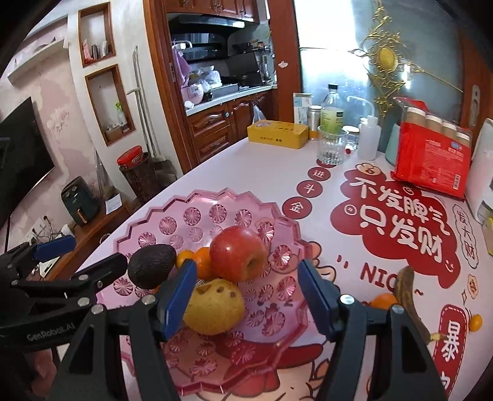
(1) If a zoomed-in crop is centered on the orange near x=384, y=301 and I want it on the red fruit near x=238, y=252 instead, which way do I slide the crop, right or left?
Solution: left
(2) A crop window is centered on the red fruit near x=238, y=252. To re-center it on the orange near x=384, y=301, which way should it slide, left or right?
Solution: right
